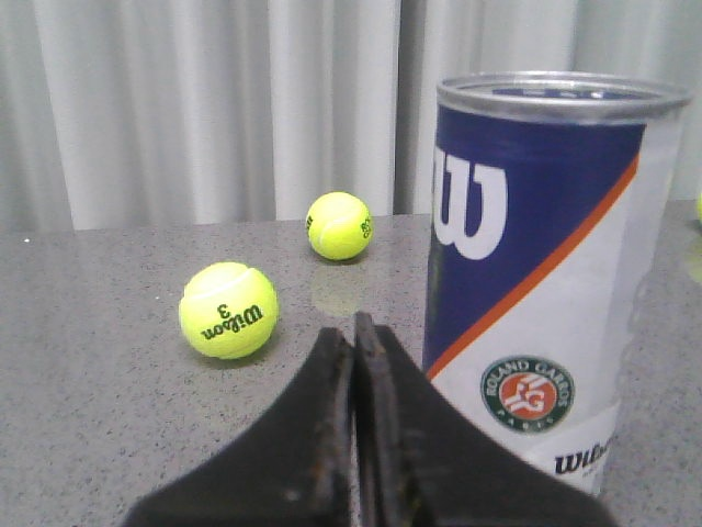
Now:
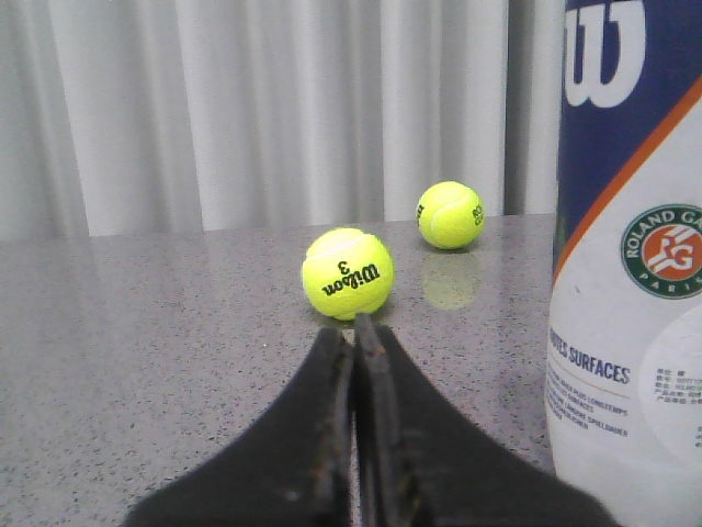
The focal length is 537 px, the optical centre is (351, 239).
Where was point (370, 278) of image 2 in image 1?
[252, 320]
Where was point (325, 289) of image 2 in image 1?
[204, 333]
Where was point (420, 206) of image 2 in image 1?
[309, 218]
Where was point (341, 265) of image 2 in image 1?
[221, 308]
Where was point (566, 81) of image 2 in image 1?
[435, 214]
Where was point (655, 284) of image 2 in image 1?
[511, 421]
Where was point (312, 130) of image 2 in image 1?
[195, 124]
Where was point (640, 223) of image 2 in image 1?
[498, 367]
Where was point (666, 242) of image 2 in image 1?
[521, 386]
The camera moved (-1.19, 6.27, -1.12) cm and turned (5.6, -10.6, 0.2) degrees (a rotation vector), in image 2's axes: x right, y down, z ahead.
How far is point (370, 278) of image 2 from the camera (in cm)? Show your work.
Match in image 1: (252, 320)
Lens distortion: small
Corrected for the turn = (252, 320) rotated by (-5.6, 10.6, -0.2) degrees = (352, 373)
Shift in y = 373 − 278 = 95 px
Pixels from centre = 373 − 239 = 134 px
Depth = (focal length × move down − pixels from centre × move ahead) ÷ shift = (537 × 6.27 − 134 × (-1.12)) ÷ 95 = (3366.99 − (-150.08)) ÷ 95 = 3517.07 ÷ 95 = 37.0 cm
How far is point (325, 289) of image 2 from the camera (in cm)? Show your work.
Match in image 1: (204, 333)
Lens distortion: small
Corrected for the turn = (204, 333) rotated by (-5.6, 10.6, -0.2) degrees = (305, 385)
Shift in y = 385 − 289 = 96 px
Pixels from centre = 385 − 239 = 146 px
Depth = (focal length × move down − pixels from centre × move ahead) ÷ shift = (537 × 6.27 − 146 × (-1.12)) ÷ 96 = (3366.99 − (-163.52)) ÷ 96 = 3530.51 ÷ 96 = 36.8 cm
